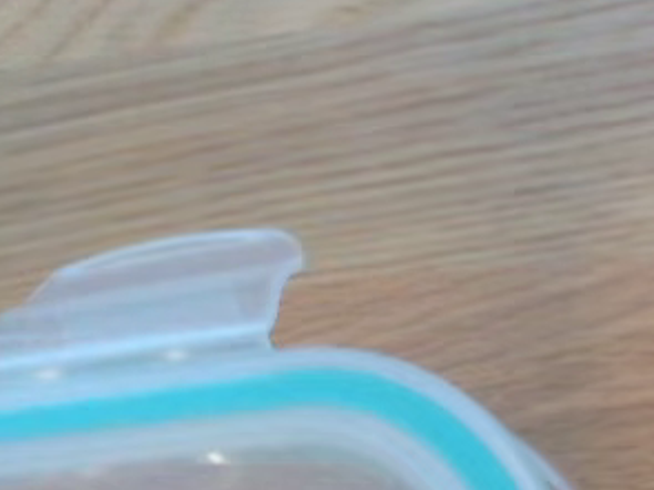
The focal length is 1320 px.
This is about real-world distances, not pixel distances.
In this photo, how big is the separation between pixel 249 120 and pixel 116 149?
0.093 feet

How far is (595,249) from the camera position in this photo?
0.24 metres

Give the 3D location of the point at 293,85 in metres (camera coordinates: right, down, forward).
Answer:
(-0.007, -0.031, 0.262)

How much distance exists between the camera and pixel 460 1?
0.26m

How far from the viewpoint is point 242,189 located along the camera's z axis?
0.857ft

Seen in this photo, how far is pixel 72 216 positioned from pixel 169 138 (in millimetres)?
25

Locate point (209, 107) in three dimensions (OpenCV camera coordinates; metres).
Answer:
(-0.023, -0.027, 0.266)

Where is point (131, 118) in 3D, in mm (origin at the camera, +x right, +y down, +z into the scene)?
(-39, -26, 270)

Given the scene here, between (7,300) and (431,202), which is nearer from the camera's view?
(431,202)

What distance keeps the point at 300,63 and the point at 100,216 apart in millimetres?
51

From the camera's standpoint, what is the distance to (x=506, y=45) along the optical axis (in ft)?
0.82

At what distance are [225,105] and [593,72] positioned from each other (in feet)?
0.24

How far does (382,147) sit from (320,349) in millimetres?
40

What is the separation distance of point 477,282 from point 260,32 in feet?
0.22

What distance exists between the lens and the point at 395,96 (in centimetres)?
25.5

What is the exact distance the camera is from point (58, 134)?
0.900 ft

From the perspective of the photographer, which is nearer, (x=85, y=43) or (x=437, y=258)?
(x=437, y=258)

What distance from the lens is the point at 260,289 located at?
0.843 feet

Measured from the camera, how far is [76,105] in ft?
0.90

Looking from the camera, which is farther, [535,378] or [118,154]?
[118,154]

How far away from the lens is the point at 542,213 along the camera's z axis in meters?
0.24
